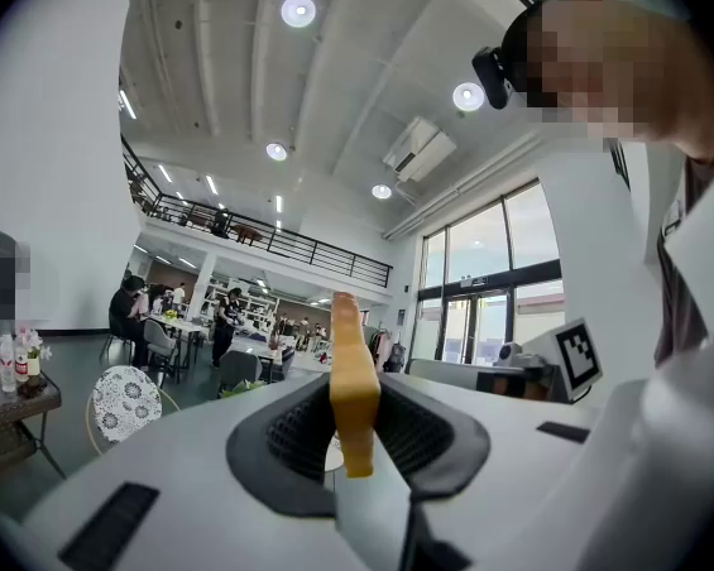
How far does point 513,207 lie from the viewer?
9.912 ft

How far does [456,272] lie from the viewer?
4096mm

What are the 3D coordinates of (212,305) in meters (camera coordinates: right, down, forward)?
(-3.691, 0.523, 4.154)

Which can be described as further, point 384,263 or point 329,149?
point 384,263

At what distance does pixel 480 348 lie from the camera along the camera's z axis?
10.184 ft

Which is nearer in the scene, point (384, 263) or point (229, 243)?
point (229, 243)

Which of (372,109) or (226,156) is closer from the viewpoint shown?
(372,109)

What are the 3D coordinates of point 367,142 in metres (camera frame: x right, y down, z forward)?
(0.299, -3.735, 4.258)

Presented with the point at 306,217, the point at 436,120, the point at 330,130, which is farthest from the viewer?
the point at 306,217

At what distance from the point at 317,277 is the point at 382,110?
4.449 m

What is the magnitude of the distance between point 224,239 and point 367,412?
5.481 metres

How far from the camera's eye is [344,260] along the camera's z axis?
5712 millimetres

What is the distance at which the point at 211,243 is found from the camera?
4.092 m

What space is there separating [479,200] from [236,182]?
269.27 inches

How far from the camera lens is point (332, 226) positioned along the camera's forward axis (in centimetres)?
579.6

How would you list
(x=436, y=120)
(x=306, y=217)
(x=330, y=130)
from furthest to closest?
(x=306, y=217) > (x=330, y=130) > (x=436, y=120)

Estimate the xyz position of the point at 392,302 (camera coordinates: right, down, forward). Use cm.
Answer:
(106.0, 51.2, 565.5)

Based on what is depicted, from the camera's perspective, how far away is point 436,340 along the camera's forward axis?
162.75 inches

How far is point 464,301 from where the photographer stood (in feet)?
12.335

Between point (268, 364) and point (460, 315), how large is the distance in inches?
144.35

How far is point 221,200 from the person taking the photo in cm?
653.9

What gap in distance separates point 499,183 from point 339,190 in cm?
458.3

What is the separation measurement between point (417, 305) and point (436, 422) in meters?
5.235
